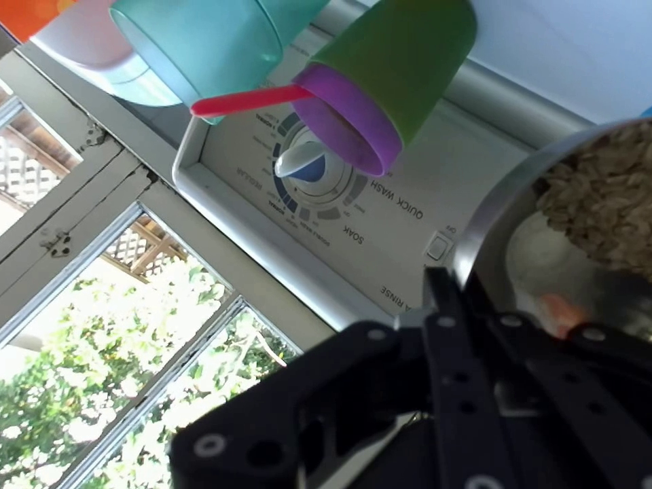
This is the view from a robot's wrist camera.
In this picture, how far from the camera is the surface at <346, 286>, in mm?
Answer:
391 mm, roughly.
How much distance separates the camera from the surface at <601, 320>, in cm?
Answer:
That's 19.7 cm.
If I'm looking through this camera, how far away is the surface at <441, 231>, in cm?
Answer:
Looks like 34.4 cm.
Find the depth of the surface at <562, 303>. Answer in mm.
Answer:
Roughly 200 mm.
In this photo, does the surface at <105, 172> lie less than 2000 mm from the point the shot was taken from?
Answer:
yes
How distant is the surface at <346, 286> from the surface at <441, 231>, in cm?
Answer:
I'd say 9.0 cm.
